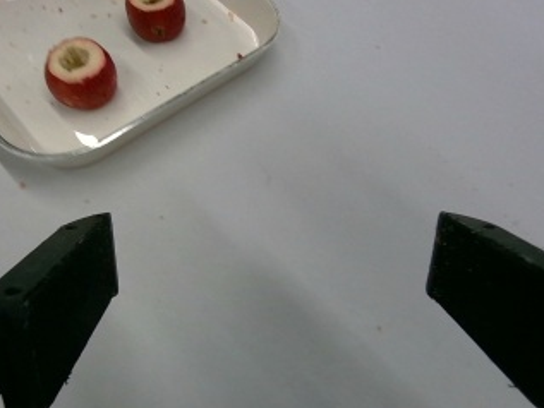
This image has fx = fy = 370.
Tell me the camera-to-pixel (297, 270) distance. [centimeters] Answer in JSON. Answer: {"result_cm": 15.5}
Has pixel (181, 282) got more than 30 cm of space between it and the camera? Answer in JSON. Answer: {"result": false}
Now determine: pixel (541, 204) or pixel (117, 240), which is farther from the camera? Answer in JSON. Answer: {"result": "pixel (541, 204)"}
